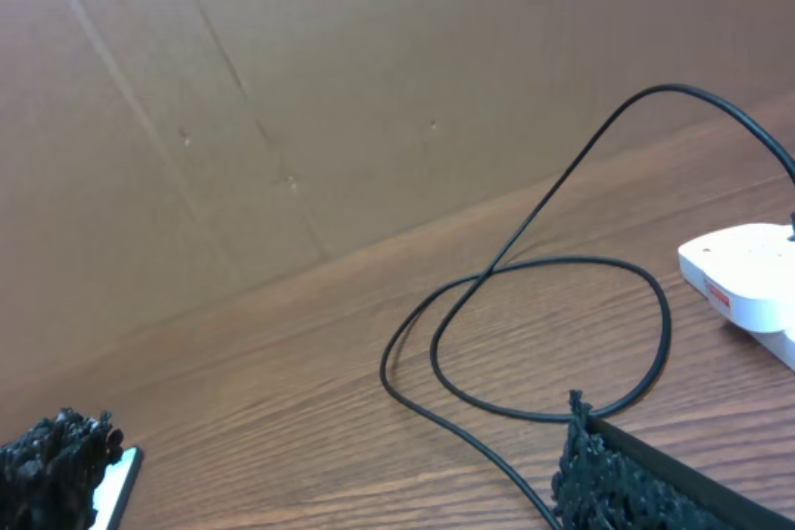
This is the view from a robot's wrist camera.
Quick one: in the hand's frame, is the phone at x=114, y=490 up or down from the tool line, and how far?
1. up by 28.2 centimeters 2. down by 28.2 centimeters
2.
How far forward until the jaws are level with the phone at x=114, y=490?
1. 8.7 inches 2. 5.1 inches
1.
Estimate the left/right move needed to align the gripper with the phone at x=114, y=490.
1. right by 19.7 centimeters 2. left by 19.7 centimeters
2.
